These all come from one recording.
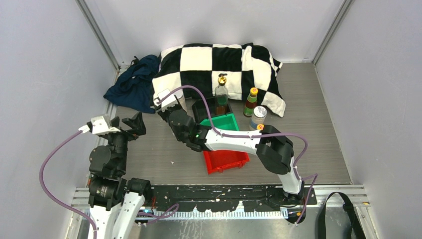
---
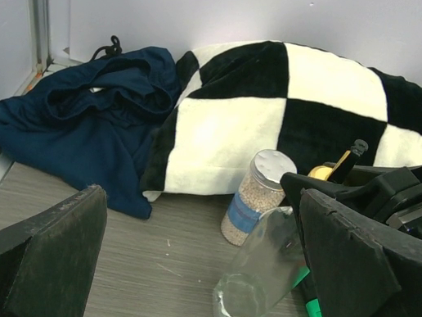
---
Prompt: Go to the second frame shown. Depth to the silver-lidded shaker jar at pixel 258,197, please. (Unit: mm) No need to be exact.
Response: 443 mm

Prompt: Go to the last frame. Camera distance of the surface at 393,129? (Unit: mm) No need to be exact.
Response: 507 mm

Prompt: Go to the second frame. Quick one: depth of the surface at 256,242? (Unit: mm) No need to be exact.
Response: 342 mm

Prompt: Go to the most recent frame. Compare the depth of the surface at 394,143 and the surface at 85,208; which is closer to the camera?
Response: the surface at 85,208

